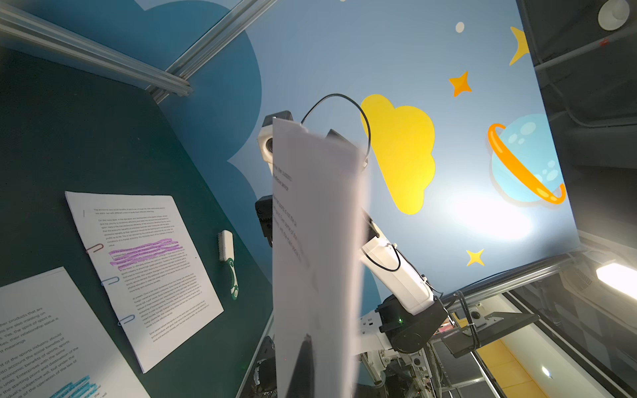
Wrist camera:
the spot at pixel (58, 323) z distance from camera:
28.8 centimetres
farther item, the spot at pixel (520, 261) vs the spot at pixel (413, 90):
the spot at pixel (520, 261)
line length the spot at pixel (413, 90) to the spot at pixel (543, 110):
34.1 centimetres
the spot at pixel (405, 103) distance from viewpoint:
62.0 centimetres
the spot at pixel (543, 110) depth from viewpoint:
59.1 centimetres
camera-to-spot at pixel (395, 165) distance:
66.9 centimetres
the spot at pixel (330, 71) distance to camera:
61.7 centimetres
